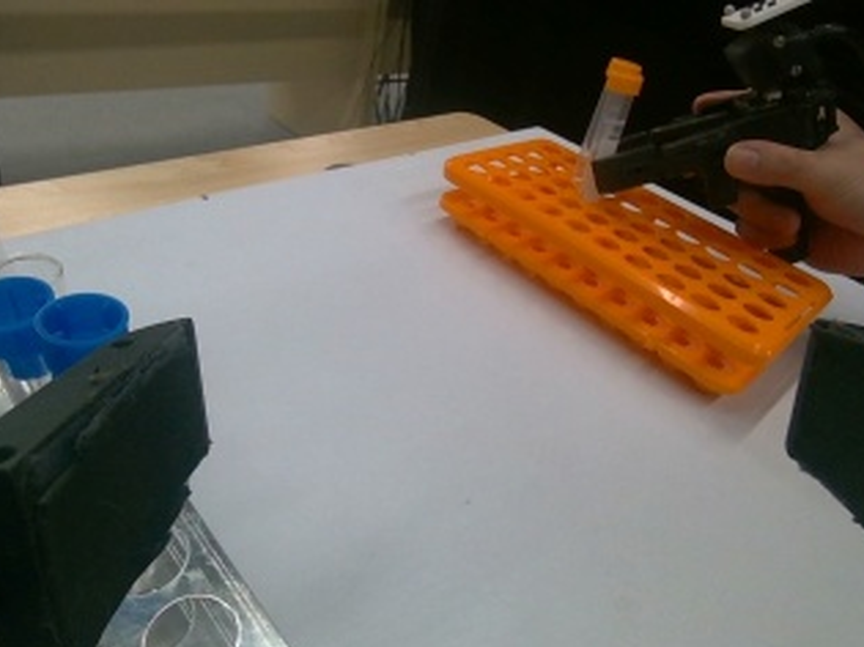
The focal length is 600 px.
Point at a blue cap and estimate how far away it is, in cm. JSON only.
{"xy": [83, 319], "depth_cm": 12.3}
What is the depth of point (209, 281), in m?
0.341
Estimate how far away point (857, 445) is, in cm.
8.1
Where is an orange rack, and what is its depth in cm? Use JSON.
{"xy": [689, 291], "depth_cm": 33.5}
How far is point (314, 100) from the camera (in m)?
2.026
